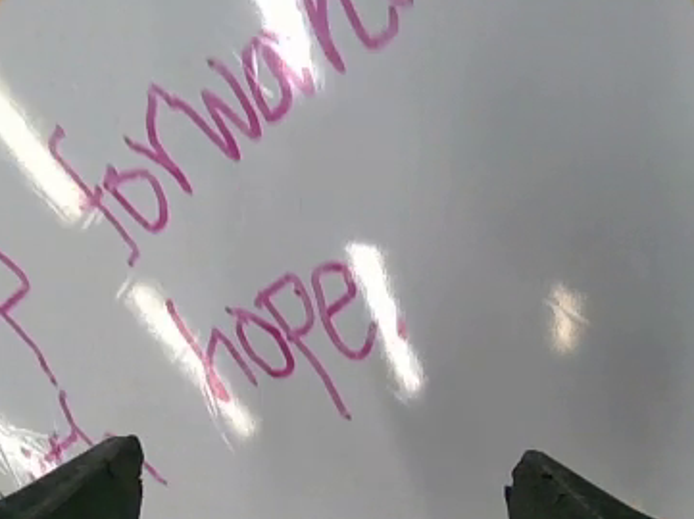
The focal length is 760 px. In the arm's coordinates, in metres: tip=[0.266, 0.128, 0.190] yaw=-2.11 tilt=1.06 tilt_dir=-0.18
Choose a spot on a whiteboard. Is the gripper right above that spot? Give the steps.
Whiteboard: pixel (356, 210)
Going straight down, the gripper lands at: (502, 456)
Gap right in the picture ≈ -0.022 m
Gap up in the picture ≈ 0.068 m
Picture right, in the arm's axes = (cos(yaw), sin(yaw)) = (cos(-2.11), sin(-2.11)) = (-0.513, -0.858)
Picture up, in the arm's axes = (-sin(yaw), cos(yaw)) = (0.858, -0.513)
Move = gap right * picture right + gap up * picture up = -0.022 * (-0.513, -0.858) + 0.068 * (0.858, -0.513) = (0.070, -0.016) m
Goal = tip + move = (0.266, 0.128) + (0.070, -0.016) = (0.336, 0.112) m
Distance to move = sqrt(0.070^2 + (-0.016)^2) = 0.072 m
Lined up (within 0.02 m)? 0.072 >= 0.02, so no
